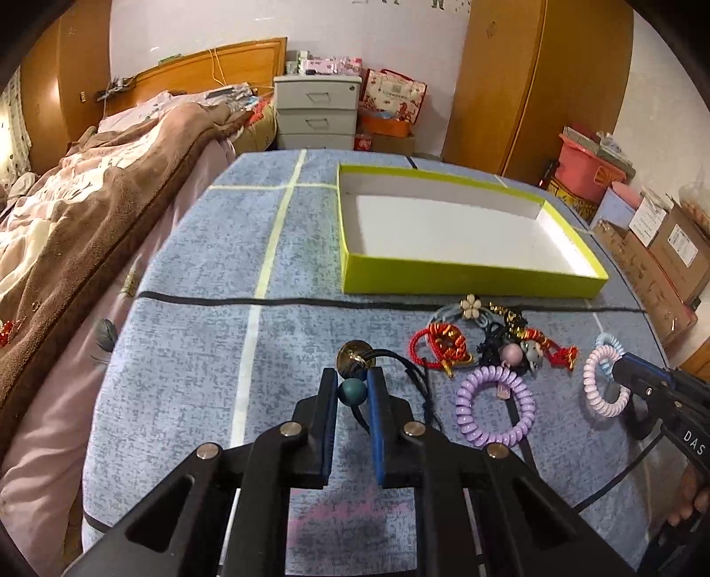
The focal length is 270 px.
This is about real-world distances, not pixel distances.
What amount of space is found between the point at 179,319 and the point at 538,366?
244 mm

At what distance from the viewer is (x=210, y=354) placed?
0.141 m

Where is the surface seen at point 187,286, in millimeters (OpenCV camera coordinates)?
(-118, -14, 172)

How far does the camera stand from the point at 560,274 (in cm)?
17.5

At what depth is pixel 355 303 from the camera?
17.7 cm

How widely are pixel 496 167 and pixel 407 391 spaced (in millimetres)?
1182

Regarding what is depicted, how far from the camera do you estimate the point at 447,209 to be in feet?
0.891

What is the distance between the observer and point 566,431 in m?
0.124

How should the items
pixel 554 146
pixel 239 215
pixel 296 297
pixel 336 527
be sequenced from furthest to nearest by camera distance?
pixel 554 146, pixel 239 215, pixel 296 297, pixel 336 527

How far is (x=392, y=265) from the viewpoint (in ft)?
0.532

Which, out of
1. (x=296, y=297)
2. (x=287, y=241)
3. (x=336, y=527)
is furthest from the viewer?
(x=287, y=241)

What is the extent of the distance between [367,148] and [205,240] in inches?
55.05

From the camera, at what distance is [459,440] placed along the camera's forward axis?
0.411 feet

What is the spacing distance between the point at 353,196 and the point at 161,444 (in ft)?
0.881

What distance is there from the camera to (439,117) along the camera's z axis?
1.394 m

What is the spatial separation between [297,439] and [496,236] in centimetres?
26.9

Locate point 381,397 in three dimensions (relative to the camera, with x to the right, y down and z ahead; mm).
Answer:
(11, 33, 93)

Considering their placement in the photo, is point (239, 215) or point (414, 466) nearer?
point (414, 466)

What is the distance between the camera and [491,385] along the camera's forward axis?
147mm

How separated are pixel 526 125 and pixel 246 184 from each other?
1.083m

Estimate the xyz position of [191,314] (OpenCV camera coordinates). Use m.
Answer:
(-0.104, 0.005, 0.157)

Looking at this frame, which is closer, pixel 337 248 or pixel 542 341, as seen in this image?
pixel 542 341
